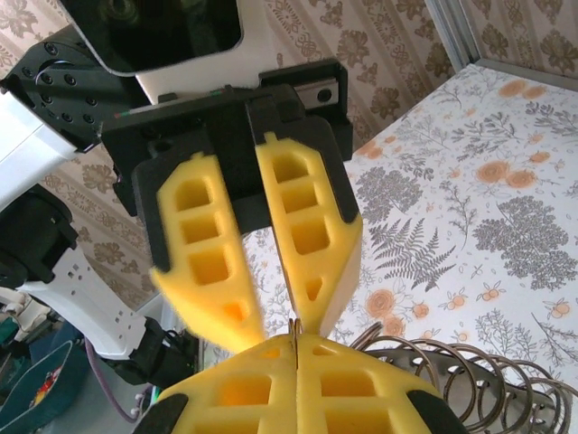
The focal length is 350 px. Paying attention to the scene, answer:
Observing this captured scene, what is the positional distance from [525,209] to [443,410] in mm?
445

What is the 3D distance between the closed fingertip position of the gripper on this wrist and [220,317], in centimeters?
2.2

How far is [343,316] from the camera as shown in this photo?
48.6 centimetres

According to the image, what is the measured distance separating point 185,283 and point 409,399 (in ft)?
0.211

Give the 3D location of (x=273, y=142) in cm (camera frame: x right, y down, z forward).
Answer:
(-0.6, -2.5, 11.8)

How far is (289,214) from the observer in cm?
10.6

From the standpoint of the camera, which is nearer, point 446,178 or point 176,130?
point 176,130

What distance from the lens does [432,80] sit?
0.756 m

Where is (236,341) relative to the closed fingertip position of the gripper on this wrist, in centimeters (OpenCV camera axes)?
(-1.6, -0.2, 0.2)

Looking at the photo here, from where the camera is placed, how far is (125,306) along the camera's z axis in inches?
20.21

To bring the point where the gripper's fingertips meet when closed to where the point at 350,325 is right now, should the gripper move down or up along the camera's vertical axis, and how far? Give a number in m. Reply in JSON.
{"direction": "down", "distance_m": 0.110}

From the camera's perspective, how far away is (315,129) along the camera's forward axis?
12.0 cm

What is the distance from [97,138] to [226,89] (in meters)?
0.123

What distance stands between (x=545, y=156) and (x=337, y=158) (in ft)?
1.502

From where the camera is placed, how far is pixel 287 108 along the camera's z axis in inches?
4.94

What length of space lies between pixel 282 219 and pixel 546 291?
0.362m

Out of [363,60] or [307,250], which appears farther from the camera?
[363,60]

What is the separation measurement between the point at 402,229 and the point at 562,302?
0.720ft

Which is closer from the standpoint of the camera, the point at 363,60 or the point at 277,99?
the point at 277,99

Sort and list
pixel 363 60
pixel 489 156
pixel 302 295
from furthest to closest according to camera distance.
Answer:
pixel 363 60 → pixel 489 156 → pixel 302 295

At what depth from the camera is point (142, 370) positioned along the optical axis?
0.528m

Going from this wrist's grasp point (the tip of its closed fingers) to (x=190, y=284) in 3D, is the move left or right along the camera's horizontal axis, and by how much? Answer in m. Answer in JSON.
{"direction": "left", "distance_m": 0.030}

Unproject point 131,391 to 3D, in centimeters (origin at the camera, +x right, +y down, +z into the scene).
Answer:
(-31.5, 34.4, 68.7)

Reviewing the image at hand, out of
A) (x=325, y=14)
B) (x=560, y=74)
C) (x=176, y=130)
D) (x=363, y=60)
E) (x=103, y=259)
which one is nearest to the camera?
(x=176, y=130)

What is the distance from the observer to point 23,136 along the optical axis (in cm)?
22.7

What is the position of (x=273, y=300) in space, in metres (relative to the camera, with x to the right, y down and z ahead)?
(-0.031, 0.142, 0.600)

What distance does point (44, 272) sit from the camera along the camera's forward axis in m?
0.381
